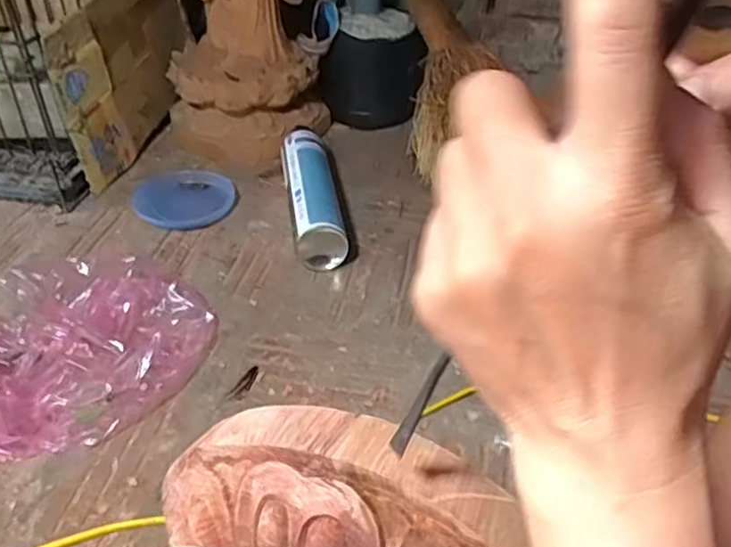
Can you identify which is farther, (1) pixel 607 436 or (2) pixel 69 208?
(2) pixel 69 208

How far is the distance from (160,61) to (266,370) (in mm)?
619

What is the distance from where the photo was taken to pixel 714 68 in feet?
0.751

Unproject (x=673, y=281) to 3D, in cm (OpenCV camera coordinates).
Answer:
(7.3, 0.2, 15.4)

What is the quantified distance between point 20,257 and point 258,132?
38.5cm

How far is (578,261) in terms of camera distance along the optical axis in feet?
0.501

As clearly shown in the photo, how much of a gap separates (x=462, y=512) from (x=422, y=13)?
953mm

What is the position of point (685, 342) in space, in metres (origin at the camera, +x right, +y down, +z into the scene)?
(0.079, 0.017, 0.159)

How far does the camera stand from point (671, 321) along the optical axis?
0.157 meters

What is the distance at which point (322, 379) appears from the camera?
0.659 metres

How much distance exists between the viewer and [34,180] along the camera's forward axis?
902 mm

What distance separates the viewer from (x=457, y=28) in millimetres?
1059

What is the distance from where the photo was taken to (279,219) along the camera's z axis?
0.873 meters

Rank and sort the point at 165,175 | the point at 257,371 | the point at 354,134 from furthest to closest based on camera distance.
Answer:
the point at 354,134 > the point at 165,175 > the point at 257,371

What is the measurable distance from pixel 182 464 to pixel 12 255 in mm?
598

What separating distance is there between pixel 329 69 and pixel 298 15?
94 mm

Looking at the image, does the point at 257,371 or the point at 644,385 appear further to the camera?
the point at 257,371

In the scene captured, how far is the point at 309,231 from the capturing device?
0.761m

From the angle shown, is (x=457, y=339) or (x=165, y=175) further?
(x=165, y=175)

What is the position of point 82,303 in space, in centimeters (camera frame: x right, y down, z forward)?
(-29.8, 3.2, 68.1)

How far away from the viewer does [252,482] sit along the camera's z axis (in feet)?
0.975

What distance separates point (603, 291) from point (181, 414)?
1.768 feet

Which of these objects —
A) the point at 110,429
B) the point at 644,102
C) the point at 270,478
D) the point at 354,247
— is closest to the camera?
the point at 644,102
